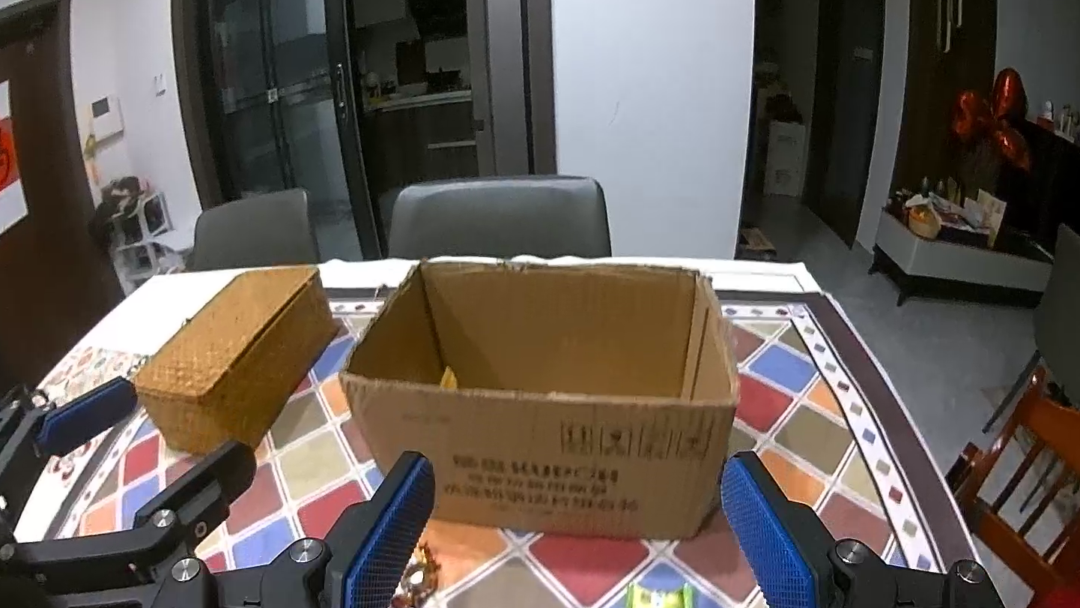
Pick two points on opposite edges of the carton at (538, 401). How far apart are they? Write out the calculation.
Physical span ≈ 19.8 cm
Opposite edges: (532, 530), (545, 266)
Span in pixels = √((545 − 532)² + (530 − 266)²) = 264 px
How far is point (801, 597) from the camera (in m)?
0.070
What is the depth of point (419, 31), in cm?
293.4
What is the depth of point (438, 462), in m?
0.279
